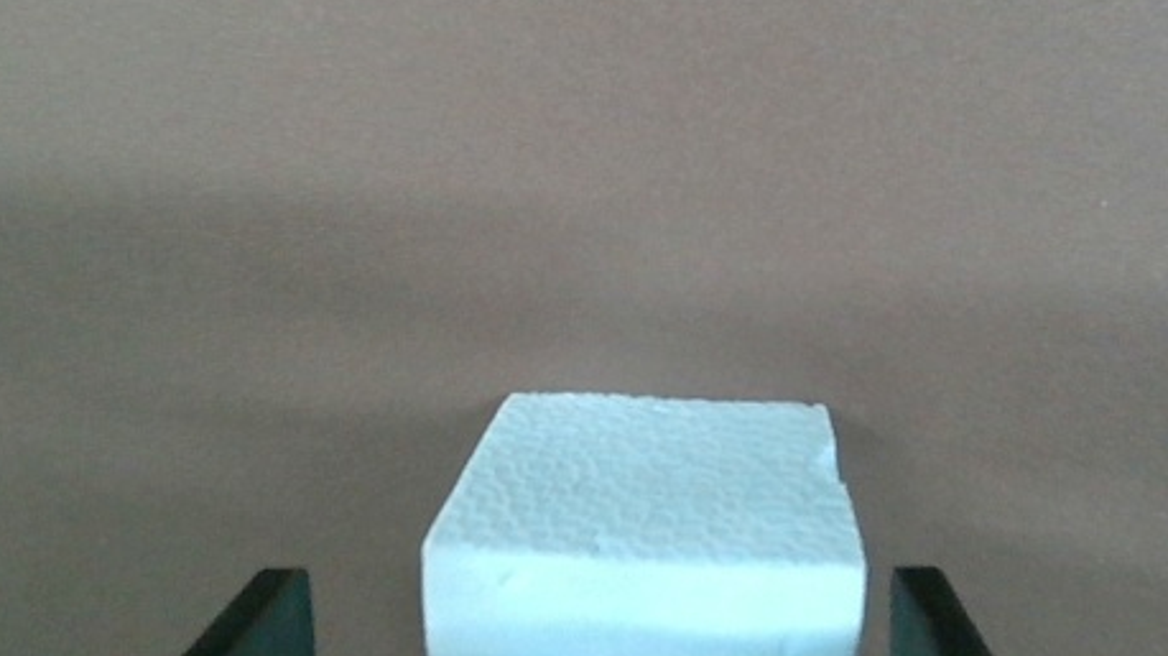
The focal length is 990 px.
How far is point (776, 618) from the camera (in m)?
0.12
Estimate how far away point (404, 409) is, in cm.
18.7
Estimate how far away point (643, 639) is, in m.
0.13
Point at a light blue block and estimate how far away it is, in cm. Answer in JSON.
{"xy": [649, 567], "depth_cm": 12.5}
